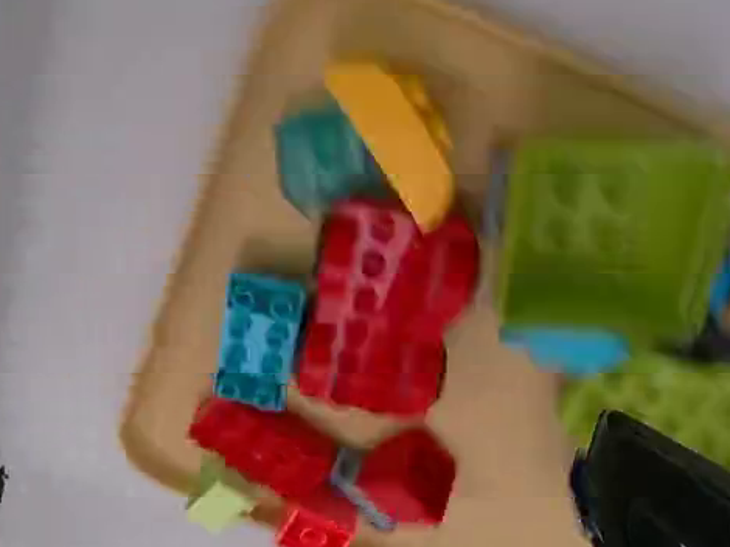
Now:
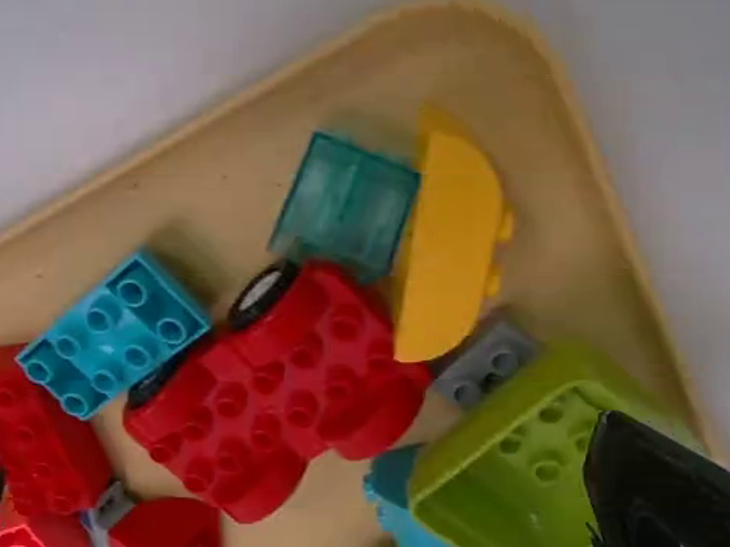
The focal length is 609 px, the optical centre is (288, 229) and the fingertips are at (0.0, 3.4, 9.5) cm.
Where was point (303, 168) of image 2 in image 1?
[284, 150]
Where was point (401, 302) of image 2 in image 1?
[399, 188]
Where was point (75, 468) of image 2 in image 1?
[299, 448]
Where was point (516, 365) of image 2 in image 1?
[509, 174]
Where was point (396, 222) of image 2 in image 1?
[362, 141]
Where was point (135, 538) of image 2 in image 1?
[375, 478]
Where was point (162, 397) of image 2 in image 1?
[308, 356]
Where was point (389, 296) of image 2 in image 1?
[399, 192]
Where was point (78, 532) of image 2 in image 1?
[337, 498]
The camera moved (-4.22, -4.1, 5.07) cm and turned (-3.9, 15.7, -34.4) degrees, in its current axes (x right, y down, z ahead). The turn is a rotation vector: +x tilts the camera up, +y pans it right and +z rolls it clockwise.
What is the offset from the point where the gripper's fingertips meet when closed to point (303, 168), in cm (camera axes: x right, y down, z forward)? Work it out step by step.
In image 1: (284, 150)
Lens distortion: small
With the camera's turn undone = (284, 150) rotated by (3.9, -15.7, 34.4) degrees = (183, 69)
Disparity in x = 183 − 303 = -120 px
Pixels from centre = 183 − 288 = -105 px
Depth = (focal length × move right − pixels from centre × move ahead) ÷ disparity = (609 × (-4.22) − (-105) × 5.07) ÷ (-120) = (-2569.98 − (-532.35)) ÷ (-120) = -2037.63 ÷ (-120) = 17.0 cm
Right of the camera = (x − centre x) × depth ÷ focal length = (303 − 288) × 17.0 ÷ 609 = 0.4 cm
Down from the camera = (y − centre y) × depth ÷ focal length = (168 − 229) × 17.0 ÷ 609 = -1.7 cm
Offset = (right, down, depth) − fingertips = (0.4, -1.7, 17.0) − (0.0, 3.4, 9.5) = (0.4, -5.1, 7.5) cm
Would the fingertips close on that exact spot? no
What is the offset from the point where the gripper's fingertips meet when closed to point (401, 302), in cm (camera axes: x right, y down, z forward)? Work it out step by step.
In image 1: (399, 188)
Lens distortion: small
With the camera's turn undone = (399, 188) rotated by (3.9, -15.7, 34.4) degrees = (256, 170)
Disparity in x = 256 − 401 = -145 px
Pixels from centre = 256 − 288 = -32 px
Depth = (focal length × move right − pixels from centre × move ahead) ÷ disparity = (609 × (-4.22) − (-32) × 5.07) ÷ (-145) = (-2569.98 − (-162.24)) ÷ (-145) = -2407.74 ÷ (-145) = 16.6 cm
Right of the camera = (x − centre x) × depth ÷ focal length = (401 − 288) × 16.6 ÷ 609 = 3.1 cm
Down from the camera = (y − centre y) × depth ÷ focal length = (302 − 229) × 16.6 ÷ 609 = 2.0 cm
Offset = (right, down, depth) − fingertips = (3.1, 2.0, 16.6) − (0.0, 3.4, 9.5) = (3.1, -1.4, 7.1) cm
Would the fingertips close on that exact spot? no
